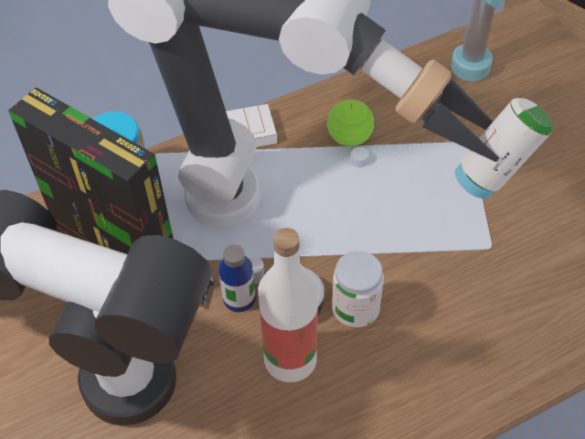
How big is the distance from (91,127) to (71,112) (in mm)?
42

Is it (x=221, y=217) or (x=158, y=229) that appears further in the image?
(x=221, y=217)

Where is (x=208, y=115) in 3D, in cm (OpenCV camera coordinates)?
(-11.8, -14.7, 123.2)

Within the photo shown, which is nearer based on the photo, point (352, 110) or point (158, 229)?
point (158, 229)

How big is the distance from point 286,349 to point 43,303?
405 mm

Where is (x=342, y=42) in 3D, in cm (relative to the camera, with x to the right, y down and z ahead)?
(6.1, -21.7, 107.2)

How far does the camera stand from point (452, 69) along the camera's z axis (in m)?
1.591

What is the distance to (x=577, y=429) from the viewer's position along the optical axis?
1966 millimetres

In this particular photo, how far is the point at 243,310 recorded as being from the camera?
130.0cm

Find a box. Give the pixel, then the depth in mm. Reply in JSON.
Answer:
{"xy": [90, 175], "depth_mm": 1145}

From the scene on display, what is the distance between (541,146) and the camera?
58.49 inches

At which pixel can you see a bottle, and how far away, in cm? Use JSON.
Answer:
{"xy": [237, 279], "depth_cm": 123.3}

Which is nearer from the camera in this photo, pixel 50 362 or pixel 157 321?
pixel 157 321

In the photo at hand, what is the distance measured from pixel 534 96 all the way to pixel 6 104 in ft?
5.409

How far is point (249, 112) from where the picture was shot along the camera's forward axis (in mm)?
1506

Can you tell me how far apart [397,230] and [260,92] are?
130.7 cm

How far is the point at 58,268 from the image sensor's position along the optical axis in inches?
41.36

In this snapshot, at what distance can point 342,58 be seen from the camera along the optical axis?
1093 mm

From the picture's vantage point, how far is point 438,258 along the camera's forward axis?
53.32 inches
